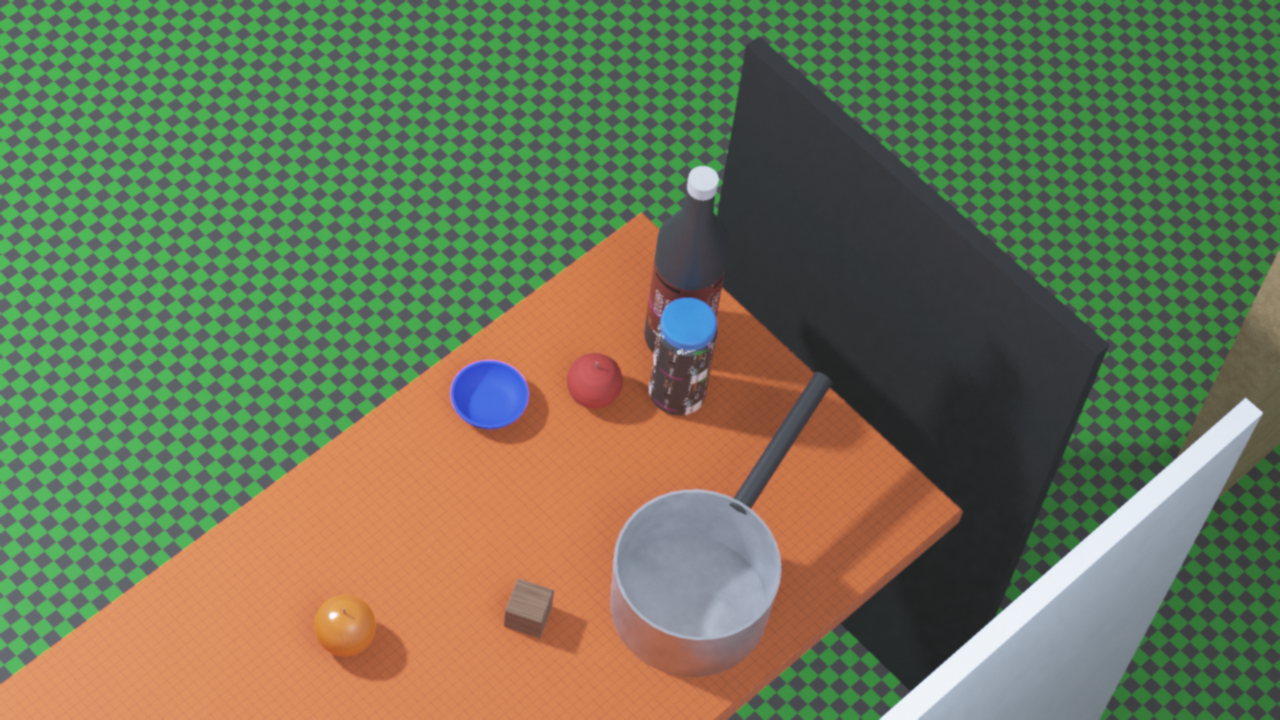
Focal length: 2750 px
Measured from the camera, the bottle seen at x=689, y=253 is 284 cm away.
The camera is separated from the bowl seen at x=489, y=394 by 297 cm.
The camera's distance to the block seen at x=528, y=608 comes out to 280 cm.
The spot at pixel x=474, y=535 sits 289 cm from the camera.
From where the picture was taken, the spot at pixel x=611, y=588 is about 283 cm away.
